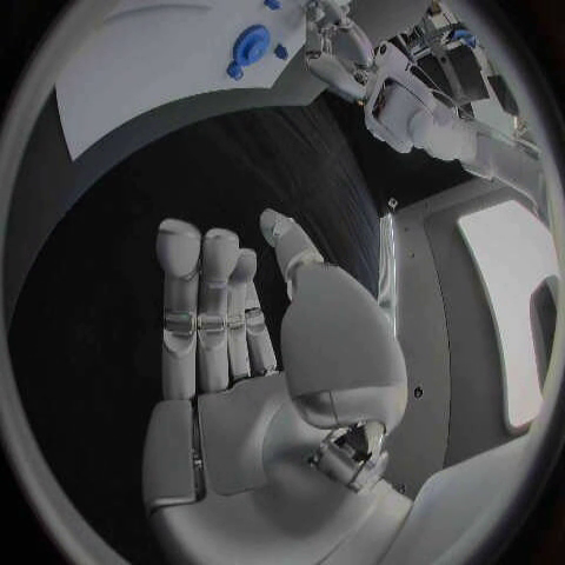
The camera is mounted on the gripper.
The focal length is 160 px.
Pixel (243,180): less than 0.2 m from camera? Reply YES or NO.
=> NO
Of pixel (351,201) and pixel (334,190), which is a longer way from the camera?
=> pixel (351,201)
Pixel (351,243) is how far from the camera? Roughly is fine.
=> ~1.3 m
i need the depth for pixel (341,174)
Roughly is fine.
=> ~1.3 m
In the actual world, pixel (334,190) is how far from pixel (351,243)? Roughly is fine.
=> ~0.4 m
